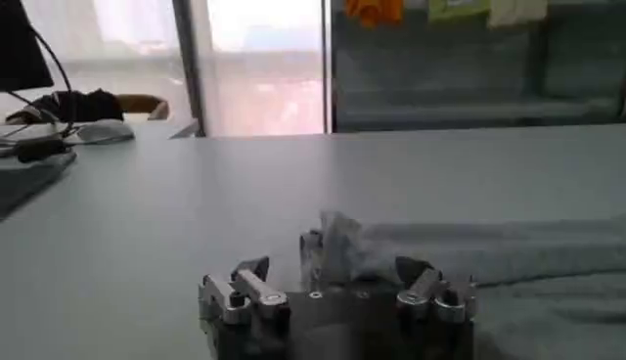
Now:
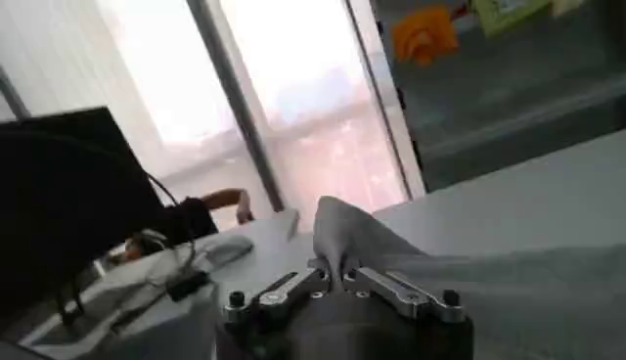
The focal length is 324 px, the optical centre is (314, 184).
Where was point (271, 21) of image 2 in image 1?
out of view
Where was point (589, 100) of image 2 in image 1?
[490, 112]
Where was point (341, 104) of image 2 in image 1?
[290, 46]
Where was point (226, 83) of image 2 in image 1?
out of view
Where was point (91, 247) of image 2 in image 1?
out of view
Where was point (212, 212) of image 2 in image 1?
[126, 115]
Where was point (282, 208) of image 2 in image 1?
[202, 133]
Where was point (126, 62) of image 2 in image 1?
out of view
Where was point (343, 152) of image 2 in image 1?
[279, 95]
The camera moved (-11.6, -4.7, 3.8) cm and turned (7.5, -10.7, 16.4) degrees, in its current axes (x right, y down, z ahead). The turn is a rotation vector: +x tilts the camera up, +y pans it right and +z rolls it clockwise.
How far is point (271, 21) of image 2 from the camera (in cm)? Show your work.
Match in image 1: out of view, so can't triangulate
Depth by eye: about 160.6 cm
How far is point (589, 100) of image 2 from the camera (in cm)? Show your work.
Match in image 1: (490, 112)
Lens distortion: small
Without the rotation = (490, 112) rotated by (-7.5, 10.7, -16.4) degrees = (544, 89)
Shift in x = 544 - 589 = -45 px
Pixels from centre = 544 - 314 = 230 px
Depth = (focal length * move right - pixels from centre * move ahead) / shift = (324 * (-11.6) - 230 * 3.8) / (-45) = (-3758.4 - 874) / (-45) = -4632.4 / (-45) = 102.9 cm
